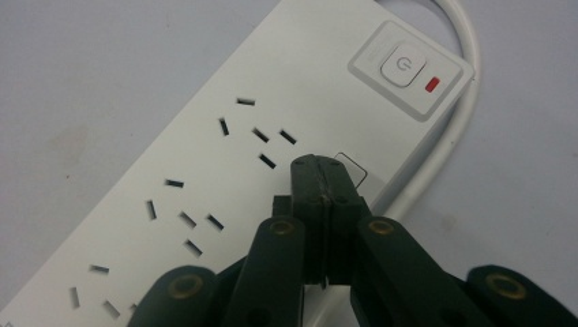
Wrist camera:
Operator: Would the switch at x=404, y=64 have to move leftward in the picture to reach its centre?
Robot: Yes
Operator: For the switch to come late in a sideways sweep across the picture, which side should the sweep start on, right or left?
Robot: Left
